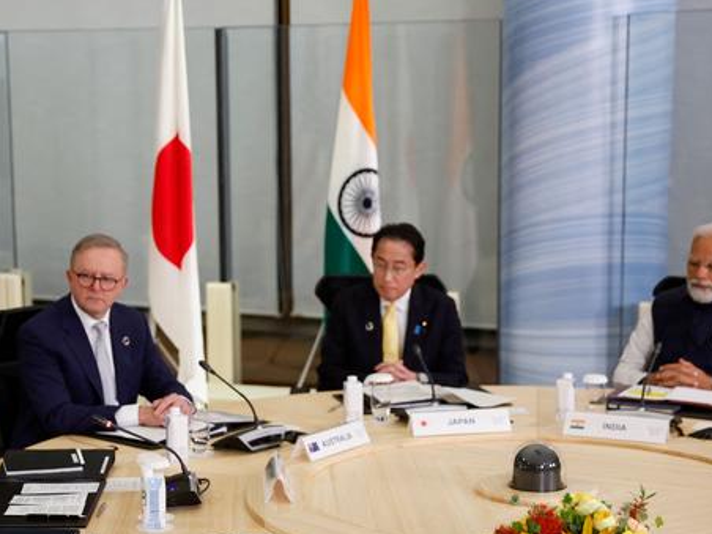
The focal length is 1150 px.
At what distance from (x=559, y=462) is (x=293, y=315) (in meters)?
4.04

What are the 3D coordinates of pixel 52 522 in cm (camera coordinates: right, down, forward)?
(-72, 61, 270)

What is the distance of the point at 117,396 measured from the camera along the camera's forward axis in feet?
13.2

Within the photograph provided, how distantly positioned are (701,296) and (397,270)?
1.22m

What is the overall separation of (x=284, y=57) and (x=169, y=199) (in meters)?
1.37

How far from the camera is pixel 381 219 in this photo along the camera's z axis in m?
6.71

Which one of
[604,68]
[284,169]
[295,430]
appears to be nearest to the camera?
[295,430]

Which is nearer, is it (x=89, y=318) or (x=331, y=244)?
(x=89, y=318)

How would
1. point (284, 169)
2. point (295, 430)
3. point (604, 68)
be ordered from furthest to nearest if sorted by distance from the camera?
point (284, 169), point (604, 68), point (295, 430)

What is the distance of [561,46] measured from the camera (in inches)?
229

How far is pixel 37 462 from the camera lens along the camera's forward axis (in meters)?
3.10

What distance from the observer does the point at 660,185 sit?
5.89m

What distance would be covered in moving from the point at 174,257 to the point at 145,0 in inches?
113

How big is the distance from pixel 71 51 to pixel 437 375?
351 centimetres

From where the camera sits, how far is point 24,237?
23.1 feet

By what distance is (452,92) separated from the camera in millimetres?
6562

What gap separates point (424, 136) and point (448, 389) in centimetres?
279

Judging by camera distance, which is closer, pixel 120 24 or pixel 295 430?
pixel 295 430

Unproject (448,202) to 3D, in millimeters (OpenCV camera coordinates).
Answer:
(526, -370, 6627)

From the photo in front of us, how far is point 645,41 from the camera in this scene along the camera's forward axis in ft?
18.9

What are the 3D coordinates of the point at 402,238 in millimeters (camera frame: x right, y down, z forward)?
(186, -114, 4629)

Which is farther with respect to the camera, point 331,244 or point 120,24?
point 120,24

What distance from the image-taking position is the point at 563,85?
5.85 metres
